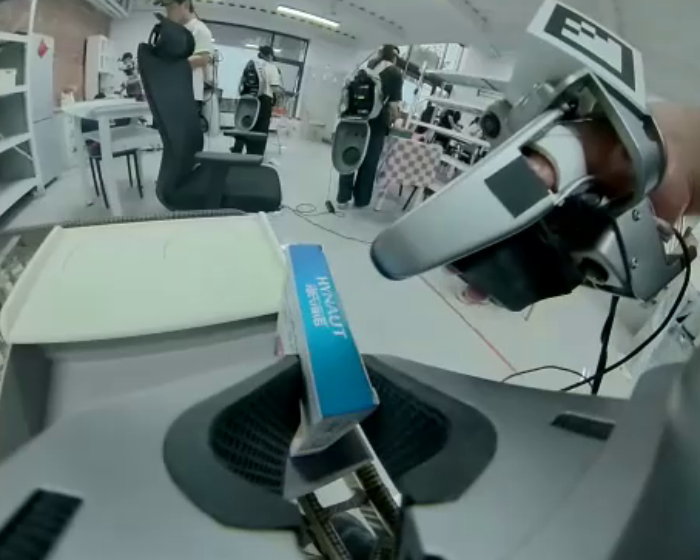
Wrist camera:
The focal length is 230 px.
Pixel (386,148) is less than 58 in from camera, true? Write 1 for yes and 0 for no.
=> 0
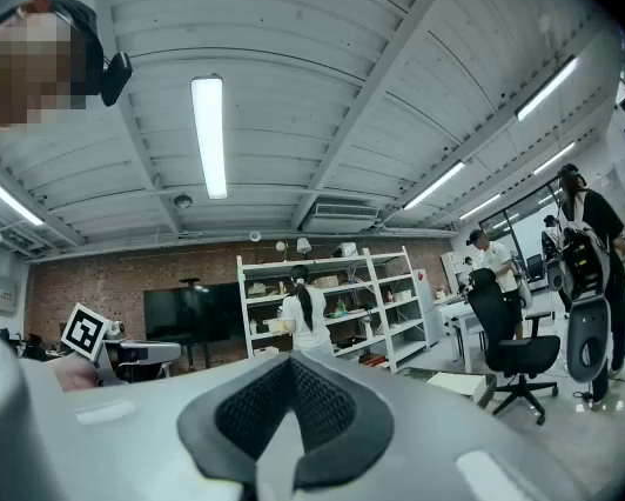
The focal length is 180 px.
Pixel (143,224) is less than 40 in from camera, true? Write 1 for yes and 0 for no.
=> 0
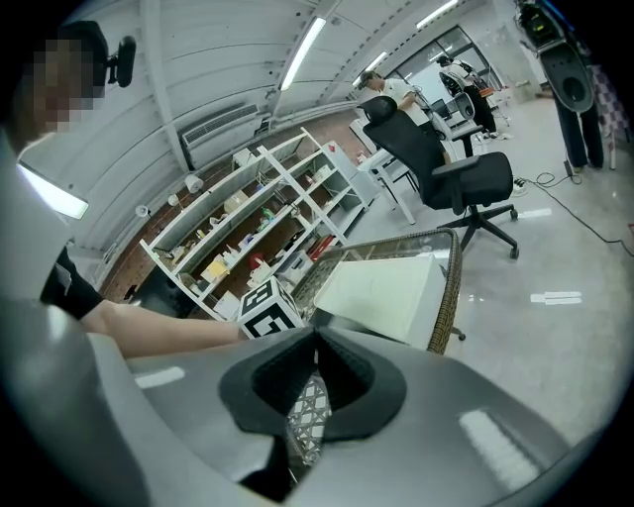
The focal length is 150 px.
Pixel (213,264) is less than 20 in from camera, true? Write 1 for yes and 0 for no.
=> 0
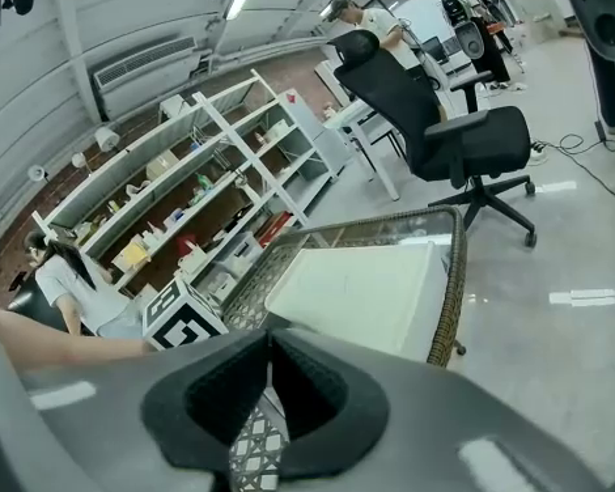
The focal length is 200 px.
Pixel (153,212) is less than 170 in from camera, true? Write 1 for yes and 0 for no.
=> 1
